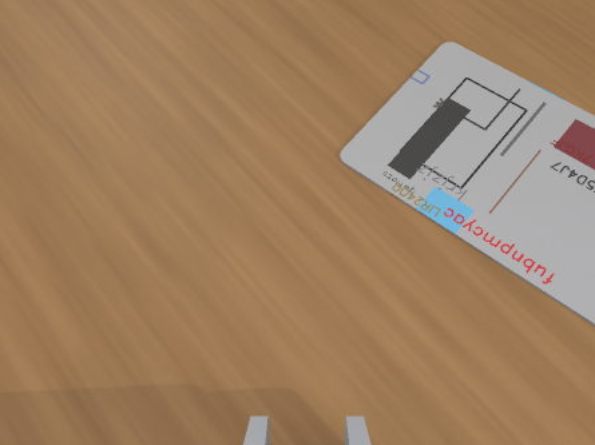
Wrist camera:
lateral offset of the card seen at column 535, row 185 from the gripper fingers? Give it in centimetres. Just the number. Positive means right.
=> 6
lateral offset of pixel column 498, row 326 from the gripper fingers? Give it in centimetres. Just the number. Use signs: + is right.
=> 5
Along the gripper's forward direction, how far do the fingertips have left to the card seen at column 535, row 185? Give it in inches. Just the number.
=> 2
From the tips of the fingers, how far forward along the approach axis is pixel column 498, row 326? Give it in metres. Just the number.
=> 0.02
